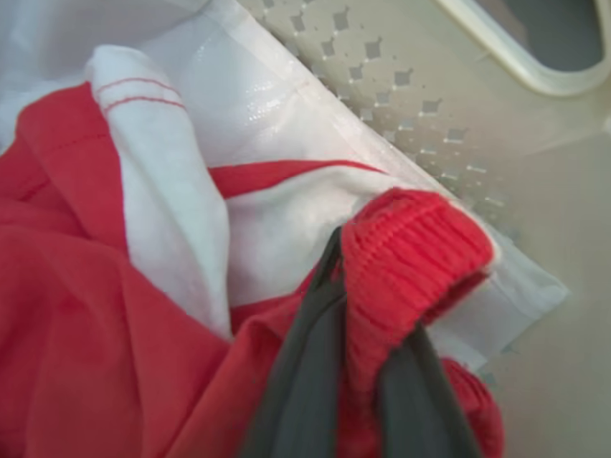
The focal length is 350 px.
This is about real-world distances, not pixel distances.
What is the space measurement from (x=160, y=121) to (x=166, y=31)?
0.04m

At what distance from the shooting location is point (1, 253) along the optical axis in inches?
3.82

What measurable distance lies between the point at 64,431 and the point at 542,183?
0.454 ft

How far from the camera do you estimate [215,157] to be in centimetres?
12.8

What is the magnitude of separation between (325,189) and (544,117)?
66mm

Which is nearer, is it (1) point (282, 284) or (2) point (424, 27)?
(2) point (424, 27)

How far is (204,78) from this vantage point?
127mm

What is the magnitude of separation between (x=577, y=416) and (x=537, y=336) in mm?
24

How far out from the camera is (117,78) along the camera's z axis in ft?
0.32

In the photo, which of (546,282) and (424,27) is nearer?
(424,27)

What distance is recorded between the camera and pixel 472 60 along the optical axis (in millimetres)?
77

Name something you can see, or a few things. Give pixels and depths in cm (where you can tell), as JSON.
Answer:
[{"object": "liner", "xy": [290, 106], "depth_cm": 12.7}, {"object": "ribbed red hem", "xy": [415, 249]}]

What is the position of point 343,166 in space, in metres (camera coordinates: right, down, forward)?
(0.013, -0.021, 0.115)

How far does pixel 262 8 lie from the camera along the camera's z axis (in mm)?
114

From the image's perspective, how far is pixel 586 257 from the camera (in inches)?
3.40

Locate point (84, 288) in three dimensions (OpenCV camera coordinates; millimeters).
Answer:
(-56, 15, 94)

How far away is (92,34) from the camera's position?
0.376 feet

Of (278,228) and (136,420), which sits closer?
(136,420)
